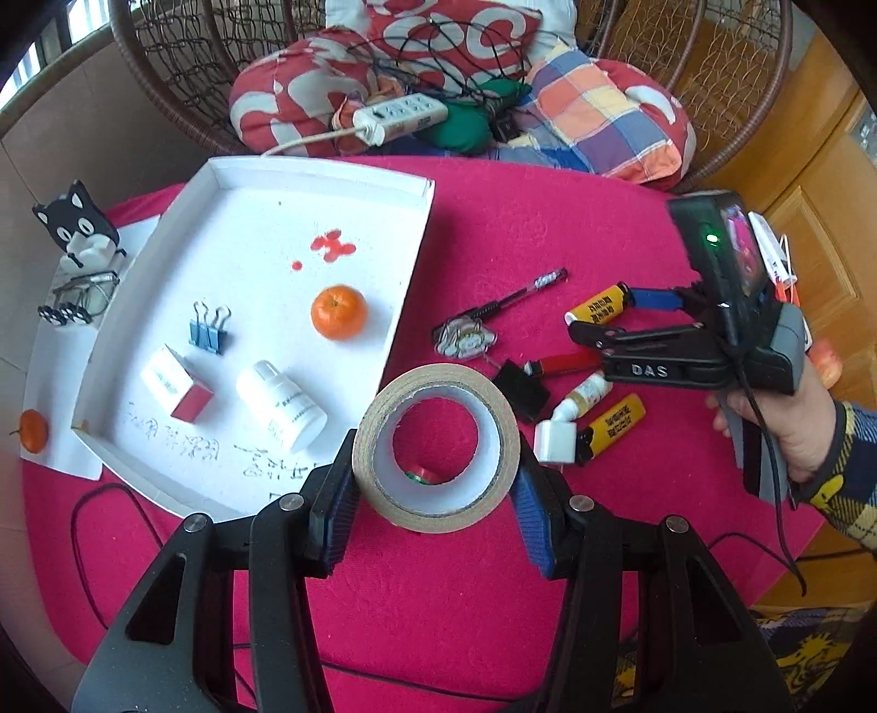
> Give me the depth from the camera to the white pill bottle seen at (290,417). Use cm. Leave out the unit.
18.7
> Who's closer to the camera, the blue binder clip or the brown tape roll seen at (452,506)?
brown tape roll
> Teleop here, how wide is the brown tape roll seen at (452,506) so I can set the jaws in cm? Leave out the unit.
5.1
